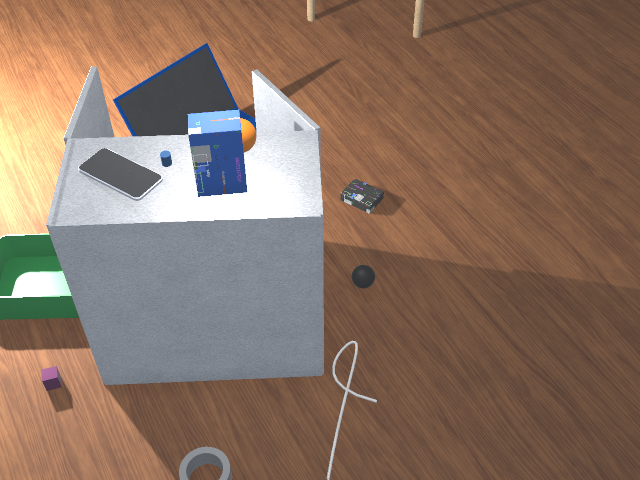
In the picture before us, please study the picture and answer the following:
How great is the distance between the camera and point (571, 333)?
1.990m

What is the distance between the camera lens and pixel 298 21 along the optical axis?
9.574ft

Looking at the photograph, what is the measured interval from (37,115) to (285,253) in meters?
1.332

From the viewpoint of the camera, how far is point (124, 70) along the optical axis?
2.727 m

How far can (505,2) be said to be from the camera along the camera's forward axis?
9.822 feet

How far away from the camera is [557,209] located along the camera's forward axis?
2.275 m

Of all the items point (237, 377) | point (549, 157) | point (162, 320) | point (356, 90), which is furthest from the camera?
point (356, 90)

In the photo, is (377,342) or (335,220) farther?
(335,220)

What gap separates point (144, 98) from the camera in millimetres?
2353

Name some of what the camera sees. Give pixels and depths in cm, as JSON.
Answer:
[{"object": "box", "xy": [362, 195], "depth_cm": 227.8}]

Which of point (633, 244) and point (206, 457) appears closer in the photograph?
point (206, 457)

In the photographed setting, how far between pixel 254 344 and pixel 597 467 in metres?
0.776

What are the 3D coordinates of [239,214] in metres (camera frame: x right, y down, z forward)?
(-0.149, -0.047, 1.531)

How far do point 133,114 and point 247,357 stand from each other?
0.867 metres

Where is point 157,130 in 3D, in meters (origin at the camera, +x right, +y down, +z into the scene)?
(-0.469, -0.316, 2.388)

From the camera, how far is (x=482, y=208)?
7.480ft

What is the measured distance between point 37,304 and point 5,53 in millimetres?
1190

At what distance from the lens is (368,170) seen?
7.835 ft
